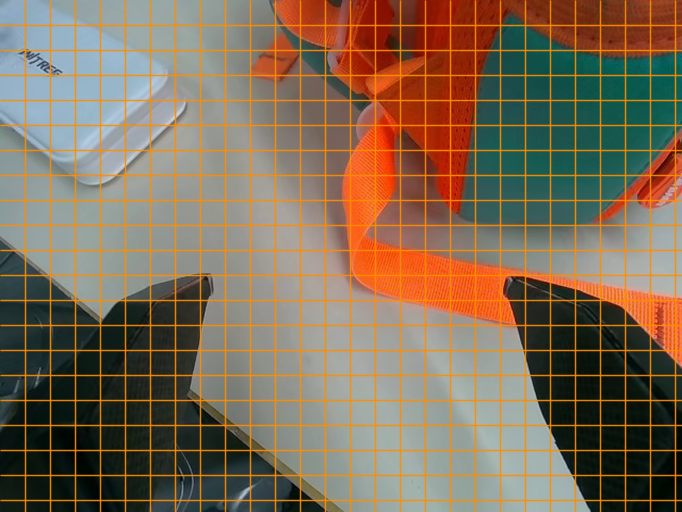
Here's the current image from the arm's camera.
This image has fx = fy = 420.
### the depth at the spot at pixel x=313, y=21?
18 cm

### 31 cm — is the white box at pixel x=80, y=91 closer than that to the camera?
yep

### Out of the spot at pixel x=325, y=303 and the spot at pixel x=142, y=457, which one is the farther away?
the spot at pixel x=325, y=303

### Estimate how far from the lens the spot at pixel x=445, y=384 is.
17 cm

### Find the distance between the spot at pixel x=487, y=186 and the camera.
15 cm

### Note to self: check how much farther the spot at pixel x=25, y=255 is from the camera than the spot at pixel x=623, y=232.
7 cm

